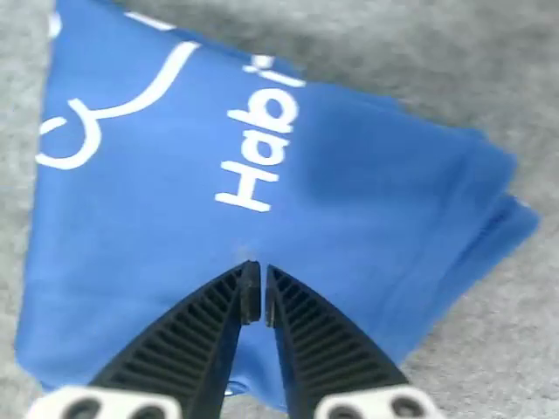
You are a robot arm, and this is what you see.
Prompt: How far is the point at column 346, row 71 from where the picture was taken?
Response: It's 14.7 cm away.

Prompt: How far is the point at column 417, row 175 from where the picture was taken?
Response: It's 14.7 cm away.

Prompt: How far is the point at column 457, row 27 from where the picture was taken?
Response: It's 14.0 cm away.

